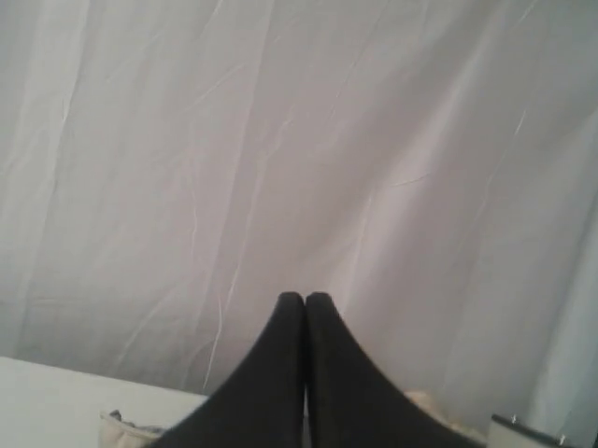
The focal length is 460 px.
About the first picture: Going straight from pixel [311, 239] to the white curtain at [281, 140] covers 18 cm.
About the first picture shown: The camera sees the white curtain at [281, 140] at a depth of 76 cm.
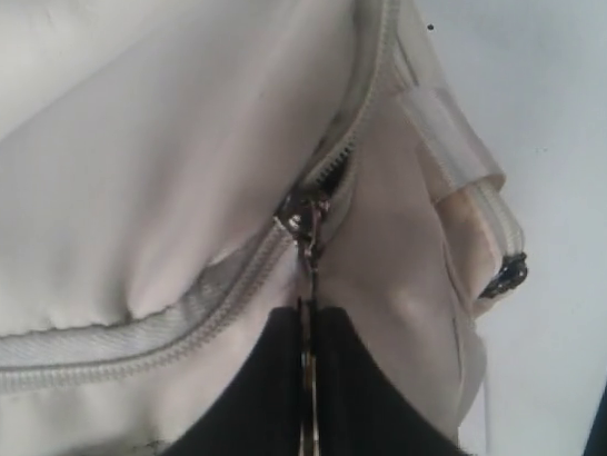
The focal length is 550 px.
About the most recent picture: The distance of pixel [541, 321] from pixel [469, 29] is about 19 cm.
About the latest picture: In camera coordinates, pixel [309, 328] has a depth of 11 cm.
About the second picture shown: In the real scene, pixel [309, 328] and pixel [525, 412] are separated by 24 cm, point to point.
